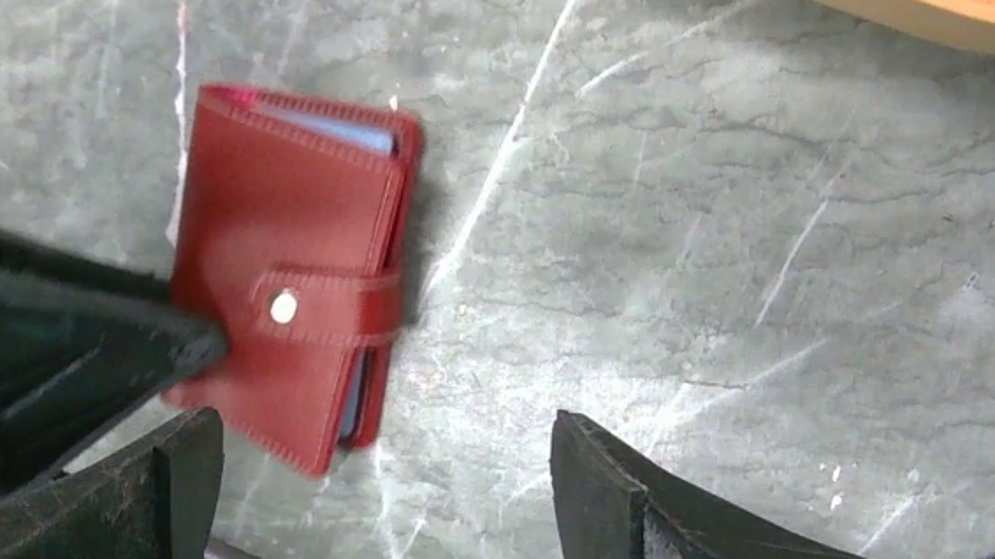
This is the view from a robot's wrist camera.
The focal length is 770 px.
### Work out how far the gripper fingertips are from the red card holder near x=294, y=192. In cm, please.
9.5

